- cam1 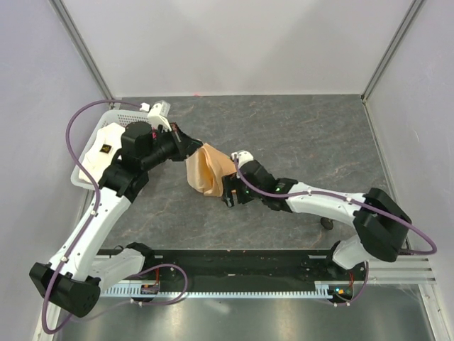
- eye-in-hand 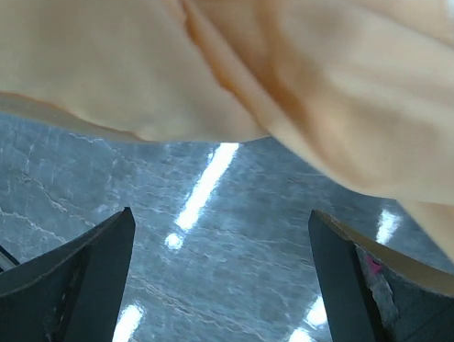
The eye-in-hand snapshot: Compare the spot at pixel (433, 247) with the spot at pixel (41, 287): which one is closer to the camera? The spot at pixel (41, 287)
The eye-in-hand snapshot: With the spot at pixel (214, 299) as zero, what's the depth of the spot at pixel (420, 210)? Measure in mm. -42 millimetres
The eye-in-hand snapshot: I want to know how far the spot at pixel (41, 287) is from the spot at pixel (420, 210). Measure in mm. 192 millimetres
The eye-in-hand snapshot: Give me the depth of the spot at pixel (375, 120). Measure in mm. 189 millimetres
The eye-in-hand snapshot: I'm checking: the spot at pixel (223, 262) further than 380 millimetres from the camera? No
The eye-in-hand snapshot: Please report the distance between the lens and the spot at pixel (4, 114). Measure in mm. 287 millimetres
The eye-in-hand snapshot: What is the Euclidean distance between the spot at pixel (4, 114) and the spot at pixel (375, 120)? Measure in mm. 277 millimetres
